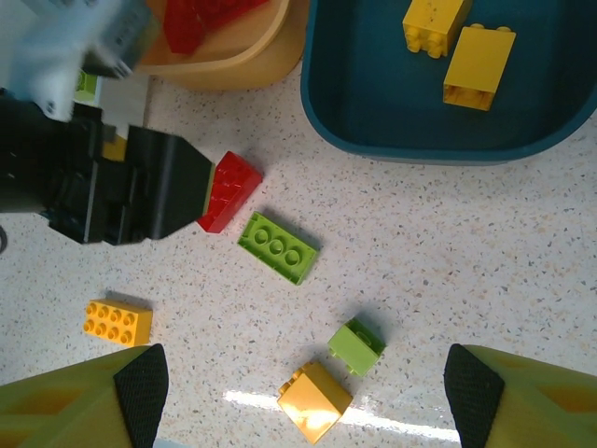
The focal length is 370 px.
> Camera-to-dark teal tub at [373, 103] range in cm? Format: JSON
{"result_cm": 28.0}
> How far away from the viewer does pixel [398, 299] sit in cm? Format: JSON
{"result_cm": 26.6}
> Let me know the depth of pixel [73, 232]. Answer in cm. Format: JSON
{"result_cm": 18.1}
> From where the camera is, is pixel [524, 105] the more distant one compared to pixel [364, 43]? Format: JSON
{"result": false}
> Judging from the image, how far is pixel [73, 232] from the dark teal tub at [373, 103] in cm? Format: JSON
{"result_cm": 22.0}
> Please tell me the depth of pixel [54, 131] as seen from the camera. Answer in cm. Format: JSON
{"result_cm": 17.3}
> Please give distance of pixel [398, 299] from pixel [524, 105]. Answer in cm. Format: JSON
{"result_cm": 15.7}
